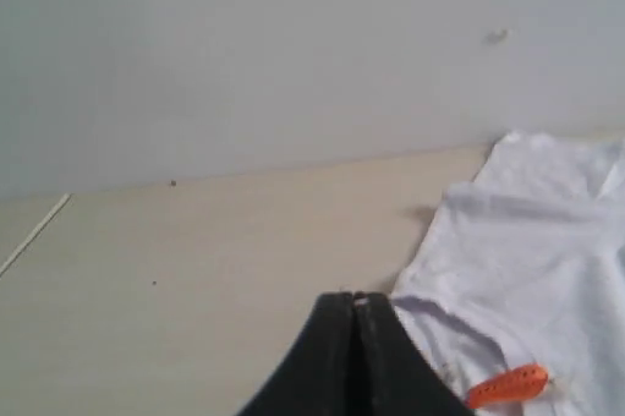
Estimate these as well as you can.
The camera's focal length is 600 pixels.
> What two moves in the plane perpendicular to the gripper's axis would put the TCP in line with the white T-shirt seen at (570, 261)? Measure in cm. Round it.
Aligning the claw with the white T-shirt seen at (570, 261) in gripper coordinates takes 17 cm to the right and 16 cm down.
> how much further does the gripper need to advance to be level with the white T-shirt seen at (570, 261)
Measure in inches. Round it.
The white T-shirt seen at (570, 261): 13 in.
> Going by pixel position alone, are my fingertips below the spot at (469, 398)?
No.
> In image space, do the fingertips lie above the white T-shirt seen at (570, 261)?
No.
